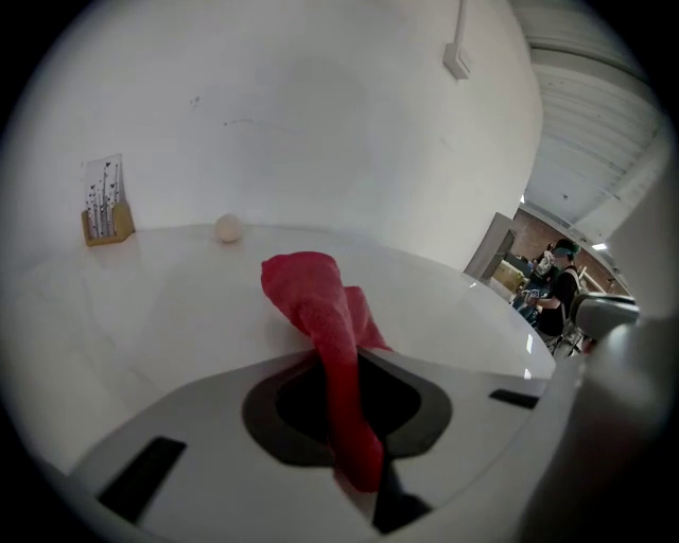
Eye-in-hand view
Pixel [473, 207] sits 61 centimetres from the camera.
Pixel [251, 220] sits 27 centimetres from the camera.
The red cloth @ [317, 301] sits 10 centimetres from the camera.
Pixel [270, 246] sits 24 centimetres from the camera.
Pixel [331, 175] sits 29 centimetres from the camera.
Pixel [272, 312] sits 15 centimetres from the camera.
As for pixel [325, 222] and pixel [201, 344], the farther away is pixel [325, 222].
